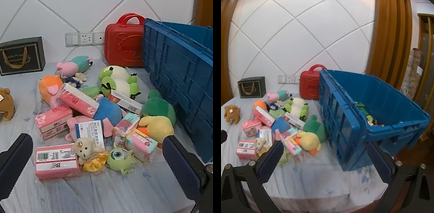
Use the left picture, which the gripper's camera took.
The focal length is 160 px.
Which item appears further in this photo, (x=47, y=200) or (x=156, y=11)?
(x=156, y=11)

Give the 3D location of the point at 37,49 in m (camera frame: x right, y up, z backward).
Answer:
(-0.271, 0.223, -0.541)

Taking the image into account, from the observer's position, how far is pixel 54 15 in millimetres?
539

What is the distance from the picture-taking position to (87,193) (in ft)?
0.83

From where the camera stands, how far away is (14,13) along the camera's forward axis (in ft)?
1.59

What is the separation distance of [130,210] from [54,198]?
13.8 cm

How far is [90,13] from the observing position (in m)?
0.57

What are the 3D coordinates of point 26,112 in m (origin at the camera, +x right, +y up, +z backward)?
(-0.236, -0.023, -0.423)

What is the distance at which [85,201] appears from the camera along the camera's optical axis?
0.794 feet

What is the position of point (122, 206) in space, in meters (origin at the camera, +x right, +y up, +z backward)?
(0.031, -0.178, -0.236)

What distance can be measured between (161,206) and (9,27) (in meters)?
0.79

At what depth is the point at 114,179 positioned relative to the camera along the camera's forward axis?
0.906 ft

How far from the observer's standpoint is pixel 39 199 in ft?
0.78

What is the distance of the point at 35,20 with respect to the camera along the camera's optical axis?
0.53 meters

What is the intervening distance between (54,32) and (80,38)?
0.389ft

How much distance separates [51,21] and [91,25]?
0.18 m

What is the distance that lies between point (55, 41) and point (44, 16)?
0.410 ft

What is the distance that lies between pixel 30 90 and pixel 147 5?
61.5 centimetres

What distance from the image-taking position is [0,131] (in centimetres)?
36.1
